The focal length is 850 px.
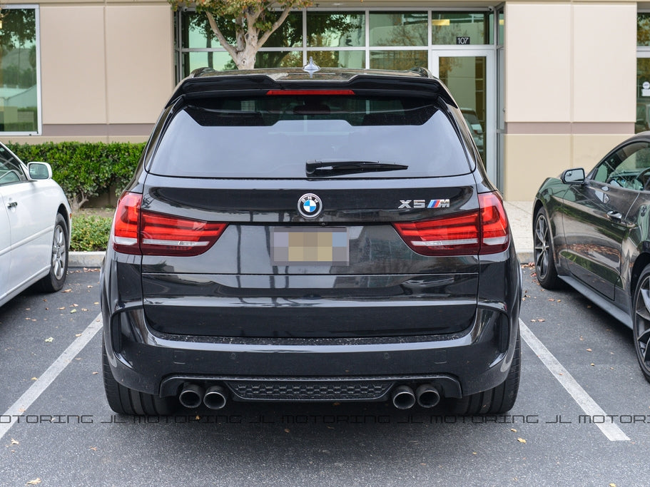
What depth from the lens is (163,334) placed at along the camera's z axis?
3.59 m

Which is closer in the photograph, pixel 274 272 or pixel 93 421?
pixel 274 272

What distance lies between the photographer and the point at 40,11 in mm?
13534

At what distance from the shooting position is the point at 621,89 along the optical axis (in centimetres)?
1396

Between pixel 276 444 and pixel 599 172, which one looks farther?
pixel 599 172

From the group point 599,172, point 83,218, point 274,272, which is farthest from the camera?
point 83,218

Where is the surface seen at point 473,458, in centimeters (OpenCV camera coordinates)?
(70, 102, 404)

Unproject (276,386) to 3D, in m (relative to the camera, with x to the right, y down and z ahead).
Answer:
(-0.20, 0.60, 3.58)

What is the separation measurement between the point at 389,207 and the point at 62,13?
37.7 ft

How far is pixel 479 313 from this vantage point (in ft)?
11.8

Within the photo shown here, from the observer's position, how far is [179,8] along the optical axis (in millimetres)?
14188

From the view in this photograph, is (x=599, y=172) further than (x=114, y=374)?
Yes

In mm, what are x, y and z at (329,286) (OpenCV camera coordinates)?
(18, 179, 3514)

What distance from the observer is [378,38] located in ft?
48.3

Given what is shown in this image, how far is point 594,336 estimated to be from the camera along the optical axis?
6.24 metres

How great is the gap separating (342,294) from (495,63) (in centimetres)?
1216

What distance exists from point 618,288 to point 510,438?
1.91 meters

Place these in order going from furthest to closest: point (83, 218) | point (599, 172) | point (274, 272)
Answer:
1. point (83, 218)
2. point (599, 172)
3. point (274, 272)

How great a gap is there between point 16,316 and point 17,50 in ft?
27.1

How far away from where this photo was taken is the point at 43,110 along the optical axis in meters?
13.7

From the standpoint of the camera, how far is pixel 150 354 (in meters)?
3.59

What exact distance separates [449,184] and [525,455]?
1.41 metres

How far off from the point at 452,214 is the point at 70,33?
11469 mm
